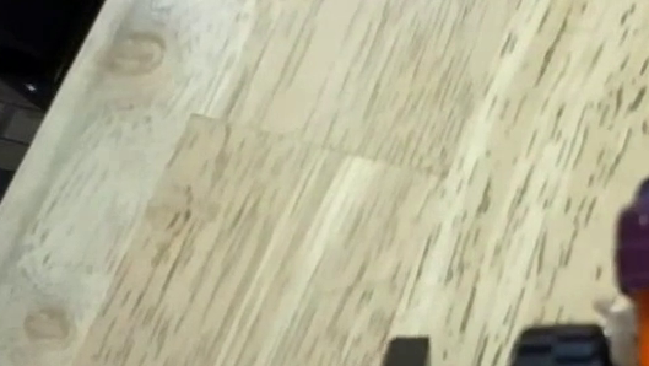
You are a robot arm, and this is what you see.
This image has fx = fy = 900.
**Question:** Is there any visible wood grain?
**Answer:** Yes, streaks of wood grain are visible.

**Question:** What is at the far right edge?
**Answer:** A purple and orange object

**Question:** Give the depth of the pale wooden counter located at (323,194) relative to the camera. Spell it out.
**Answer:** Nineteen centimetres.

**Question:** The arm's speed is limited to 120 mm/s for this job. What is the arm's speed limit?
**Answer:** 120 mm/s

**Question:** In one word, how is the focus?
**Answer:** Blurry

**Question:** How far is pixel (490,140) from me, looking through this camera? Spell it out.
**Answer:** Eighteen centimetres.

